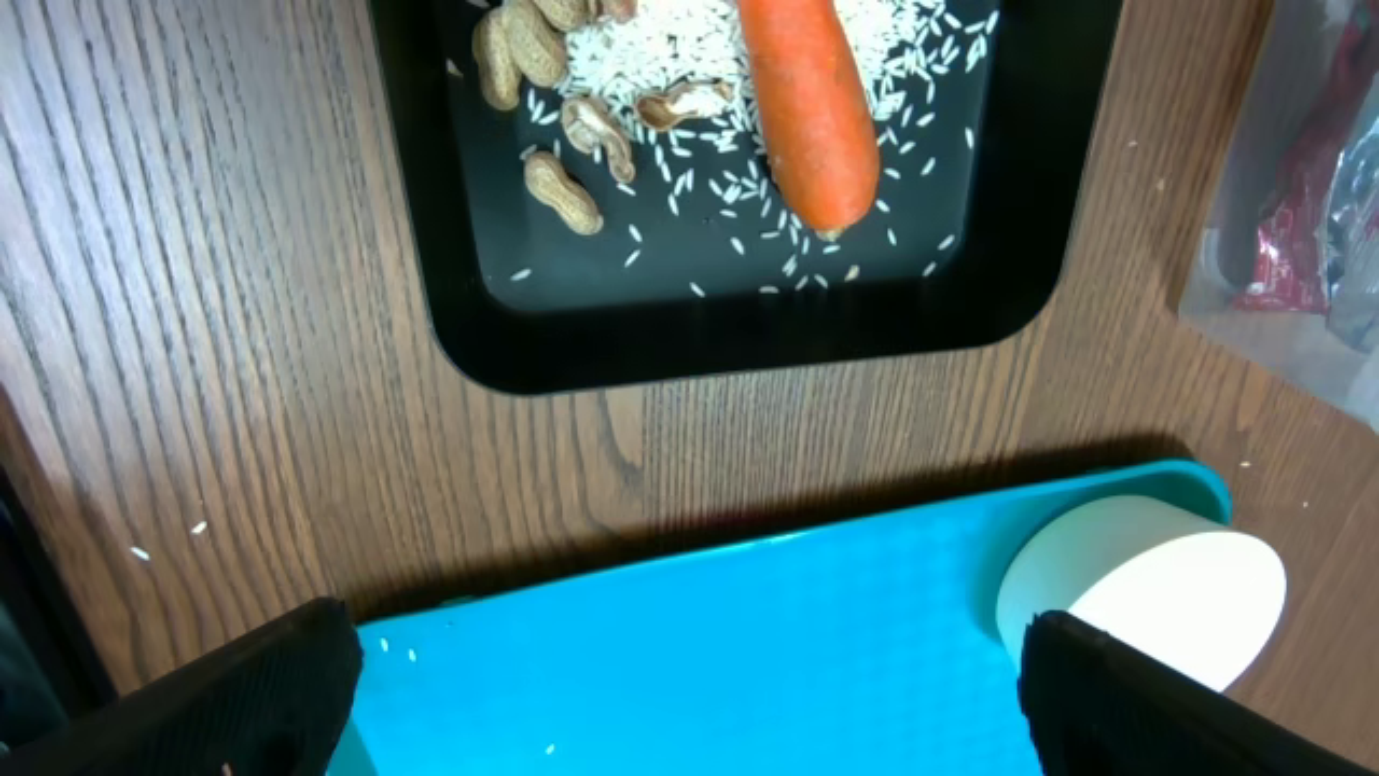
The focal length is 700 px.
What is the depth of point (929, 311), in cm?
23.9
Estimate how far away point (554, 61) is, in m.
0.189
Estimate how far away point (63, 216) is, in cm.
19.2
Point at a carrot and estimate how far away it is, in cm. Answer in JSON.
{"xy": [811, 95], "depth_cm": 18.7}
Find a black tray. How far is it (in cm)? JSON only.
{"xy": [610, 324], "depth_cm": 22.9}
